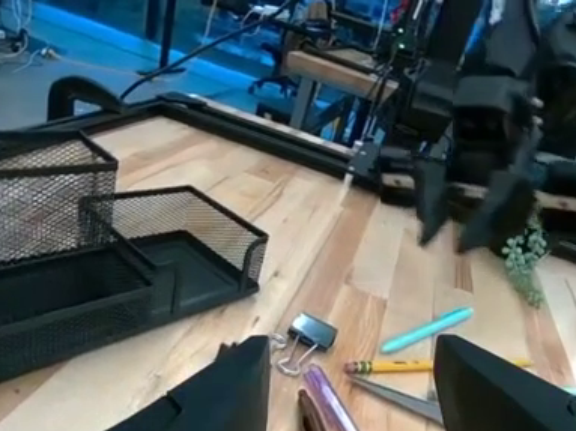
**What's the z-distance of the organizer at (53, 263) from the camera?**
31.9 centimeters.

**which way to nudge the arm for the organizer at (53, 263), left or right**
Left.

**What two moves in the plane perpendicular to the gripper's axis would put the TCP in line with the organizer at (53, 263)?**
Left: 18.1 centimeters and down: 4.6 centimeters.

